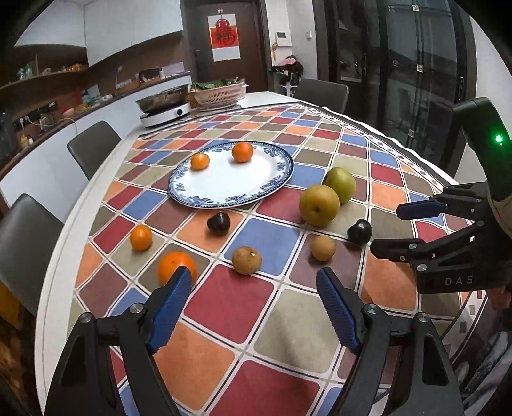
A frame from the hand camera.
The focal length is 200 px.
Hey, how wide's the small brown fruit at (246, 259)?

Approx. 2.8 centimeters

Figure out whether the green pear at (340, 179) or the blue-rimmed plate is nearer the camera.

The green pear

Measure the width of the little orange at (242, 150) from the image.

Approx. 4.0 centimeters

